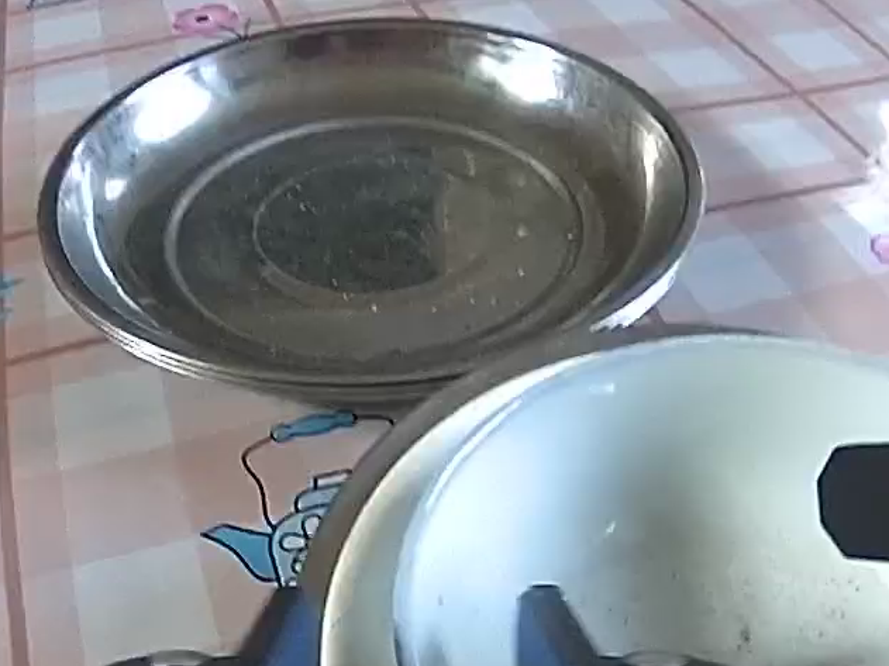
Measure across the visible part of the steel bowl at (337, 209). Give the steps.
Actual span ≈ 19.8 cm
Edge pixels: (40, 213), (699, 213)
Apparent span = 699 − 40 = 659 px
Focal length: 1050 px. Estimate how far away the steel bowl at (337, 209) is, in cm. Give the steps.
Depth = focal length × actual span / apparent span = 1050 × 19.8 / 659 = 31.5 cm
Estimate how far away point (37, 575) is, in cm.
25.0
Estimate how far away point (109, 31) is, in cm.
45.9
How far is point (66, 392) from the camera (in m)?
0.295
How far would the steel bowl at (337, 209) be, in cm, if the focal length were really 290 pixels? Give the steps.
Depth = focal length × actual span / apparent span = 290 × 19.8 / 659 = 8.7 cm
